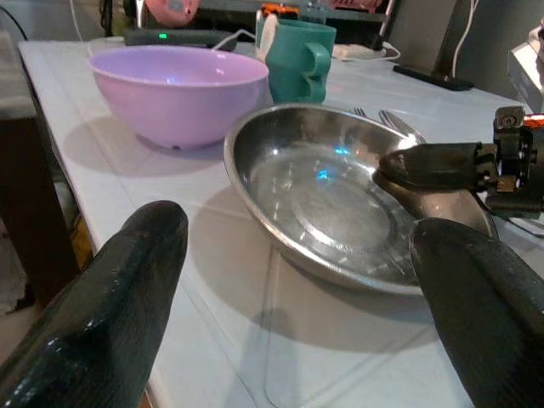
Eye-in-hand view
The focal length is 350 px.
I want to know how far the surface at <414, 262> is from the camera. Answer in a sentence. The z-distance from the camera to the surface at <414, 262> is 10.0cm.
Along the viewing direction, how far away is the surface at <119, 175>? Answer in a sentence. In camera coordinates, the surface at <119, 175> has a depth of 24.8cm.
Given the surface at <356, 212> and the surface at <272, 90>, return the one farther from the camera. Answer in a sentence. In this photo, of the surface at <356, 212> and the surface at <272, 90>, the more distant one is the surface at <272, 90>.
